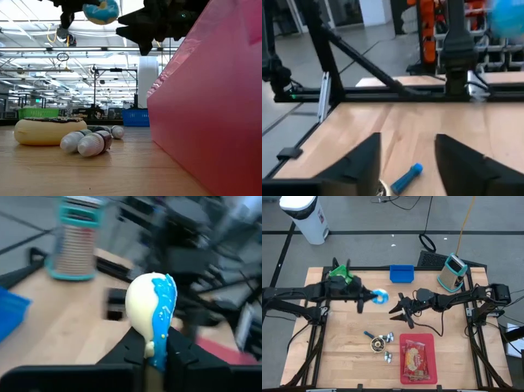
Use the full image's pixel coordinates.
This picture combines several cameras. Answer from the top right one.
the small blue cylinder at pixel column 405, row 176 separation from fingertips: 0.23 m
